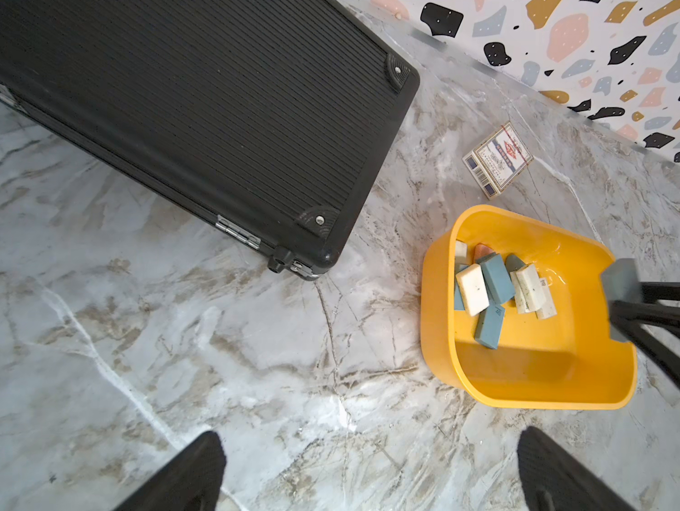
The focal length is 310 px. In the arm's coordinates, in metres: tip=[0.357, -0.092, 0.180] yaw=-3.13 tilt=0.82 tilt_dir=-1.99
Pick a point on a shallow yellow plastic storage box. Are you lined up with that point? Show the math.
Shallow yellow plastic storage box: pixel (559, 365)
Where the gripper would land if lowered straight down: (285, 391)
Offset right in the image ≈ 0.312 m
Offset up in the image ≈ 0.014 m
Image right, in the arm's axes = (cos(yaw), sin(yaw)) = (cos(-3.13), sin(-3.13)) = (-1.000, -0.012)
Image up, in the arm's axes = (-sin(yaw), cos(yaw)) = (0.012, -1.000)
Move = offset right × image right + offset up × image up = 0.312 × (-1.000, -0.012) + 0.014 × (0.012, -1.000) = (-0.312, -0.018) m
Goal = tip + move = (0.357, -0.092) + (-0.312, -0.018) = (0.045, -0.110) m
Distance to move = √((-0.312)² + (-0.018)²) = 0.313 m
Lined up (within 0.02 m)? 0.313 ≥ 0.02, so no
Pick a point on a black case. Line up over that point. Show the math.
Black case: pixel (235, 94)
Where the gripper would land if lowered straight down: (285, 391)
Offset right in the image ≈ -0.057 m
Offset up in the image ≈ 0.190 m
Image right, in the arm's axes = (cos(yaw), sin(yaw)) = (cos(-3.13), sin(-3.13)) = (-1.000, -0.012)
Image up, in the arm's axes = (-sin(yaw), cos(yaw)) = (0.012, -1.000)
Move = offset right × image right + offset up × image up = -0.057 × (-1.000, -0.012) + 0.190 × (0.012, -1.000) = (0.059, -0.189) m
Goal = tip + move = (0.357, -0.092) + (0.059, -0.189) = (0.416, -0.281) m
Distance to move = √(0.059² + (-0.189)²) = 0.198 m
Already lined up (within 0.02 m)? 0.198 ≥ 0.02, so no
